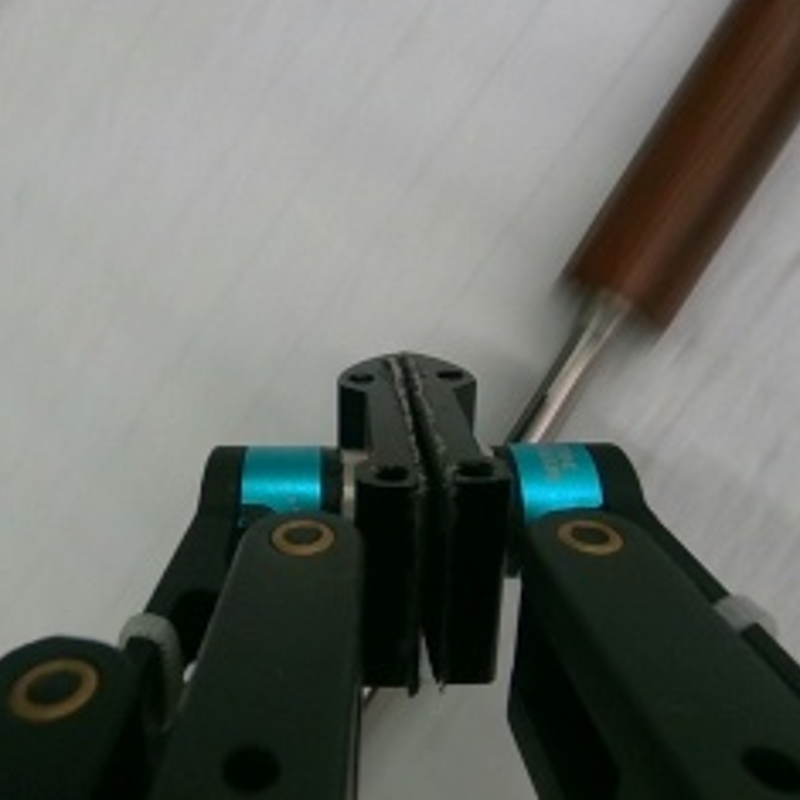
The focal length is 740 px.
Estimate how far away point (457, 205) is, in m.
0.13
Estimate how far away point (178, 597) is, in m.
0.07
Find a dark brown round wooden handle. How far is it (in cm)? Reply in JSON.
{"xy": [777, 42], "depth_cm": 10.8}
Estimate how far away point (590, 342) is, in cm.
11.8
